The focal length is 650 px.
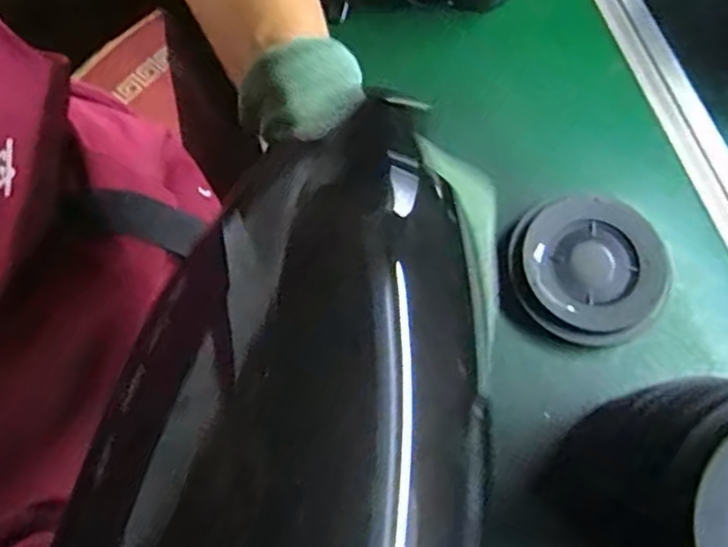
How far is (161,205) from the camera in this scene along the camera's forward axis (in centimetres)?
42.5

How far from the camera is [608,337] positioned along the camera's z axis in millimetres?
486

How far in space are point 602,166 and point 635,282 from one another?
128 mm

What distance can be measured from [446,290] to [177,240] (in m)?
0.244

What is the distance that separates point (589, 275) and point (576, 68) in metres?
0.212

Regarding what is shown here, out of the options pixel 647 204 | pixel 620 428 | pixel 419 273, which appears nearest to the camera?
pixel 419 273

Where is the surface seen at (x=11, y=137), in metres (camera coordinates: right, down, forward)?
(-0.158, -0.061, 0.294)

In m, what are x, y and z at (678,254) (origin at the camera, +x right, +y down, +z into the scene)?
(0.258, -0.016, 0.537)

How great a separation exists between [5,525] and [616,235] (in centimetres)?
47.1

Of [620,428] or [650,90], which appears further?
[650,90]

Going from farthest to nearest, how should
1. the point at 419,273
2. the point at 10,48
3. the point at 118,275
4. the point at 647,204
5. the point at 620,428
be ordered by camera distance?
the point at 647,204
the point at 620,428
the point at 118,275
the point at 10,48
the point at 419,273

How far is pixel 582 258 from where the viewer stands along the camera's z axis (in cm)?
50.8

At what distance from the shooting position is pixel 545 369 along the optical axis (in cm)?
49.3

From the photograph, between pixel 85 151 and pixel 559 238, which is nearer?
pixel 85 151

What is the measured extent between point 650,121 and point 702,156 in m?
0.053

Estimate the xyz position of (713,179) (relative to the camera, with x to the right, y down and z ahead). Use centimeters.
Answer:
(29.3, -7.9, 54.8)

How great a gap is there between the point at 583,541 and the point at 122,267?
367 millimetres

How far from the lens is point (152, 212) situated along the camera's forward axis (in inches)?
16.45

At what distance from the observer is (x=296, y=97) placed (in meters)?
0.257

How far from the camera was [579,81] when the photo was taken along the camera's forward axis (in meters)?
0.595

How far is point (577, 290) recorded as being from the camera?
0.497 meters

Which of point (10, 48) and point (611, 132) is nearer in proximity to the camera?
point (10, 48)

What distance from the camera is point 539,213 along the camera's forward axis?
523mm
